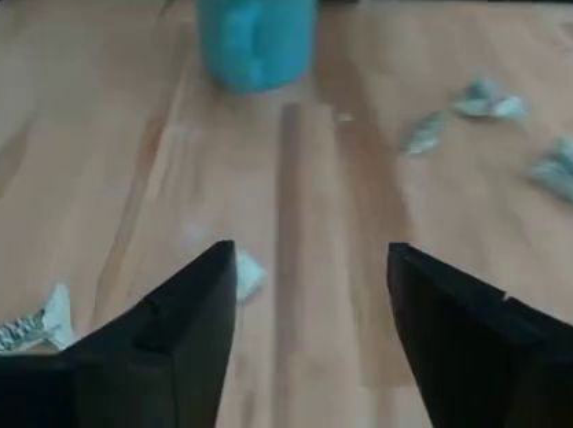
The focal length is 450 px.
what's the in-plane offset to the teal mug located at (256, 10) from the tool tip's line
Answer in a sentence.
Move 25 mm to the left and 60 mm up to align with the teal mug located at (256, 10).
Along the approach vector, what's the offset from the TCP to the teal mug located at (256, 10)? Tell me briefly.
Around 248 mm to go.
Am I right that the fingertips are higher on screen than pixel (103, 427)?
Yes.
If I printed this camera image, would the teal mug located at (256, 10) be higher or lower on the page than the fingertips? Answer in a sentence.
The teal mug located at (256, 10) is higher in the camera image.
